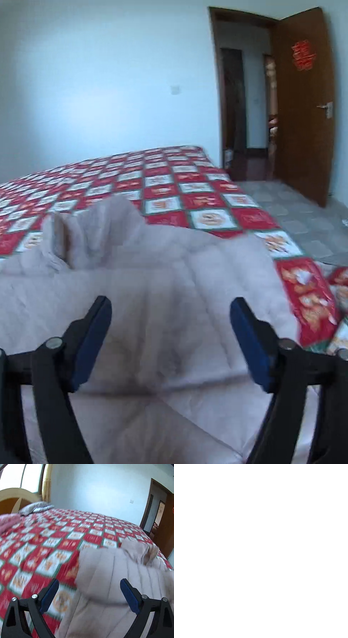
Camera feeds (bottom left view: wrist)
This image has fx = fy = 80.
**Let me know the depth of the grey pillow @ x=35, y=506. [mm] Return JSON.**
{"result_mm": 963}

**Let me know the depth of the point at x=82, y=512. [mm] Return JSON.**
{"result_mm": 1122}

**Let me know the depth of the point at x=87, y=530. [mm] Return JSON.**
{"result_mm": 523}

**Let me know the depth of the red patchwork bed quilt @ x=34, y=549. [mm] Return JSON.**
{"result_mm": 320}

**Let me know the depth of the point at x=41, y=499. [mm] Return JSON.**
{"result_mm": 1344}

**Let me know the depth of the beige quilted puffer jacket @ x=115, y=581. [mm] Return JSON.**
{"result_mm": 204}

